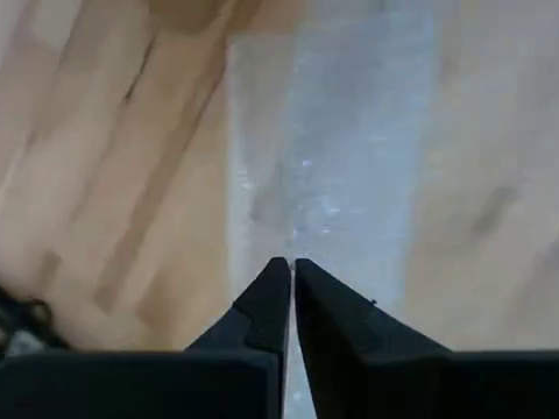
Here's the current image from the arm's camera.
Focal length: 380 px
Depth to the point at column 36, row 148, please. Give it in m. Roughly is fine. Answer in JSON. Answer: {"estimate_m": 0.33}
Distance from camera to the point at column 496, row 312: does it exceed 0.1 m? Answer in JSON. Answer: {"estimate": true}
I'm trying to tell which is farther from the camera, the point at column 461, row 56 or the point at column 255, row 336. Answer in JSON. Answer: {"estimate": "point at column 461, row 56"}
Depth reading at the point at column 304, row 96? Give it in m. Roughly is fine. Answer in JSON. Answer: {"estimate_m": 0.27}
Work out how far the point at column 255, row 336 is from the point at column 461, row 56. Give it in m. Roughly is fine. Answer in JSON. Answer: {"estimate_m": 0.24}
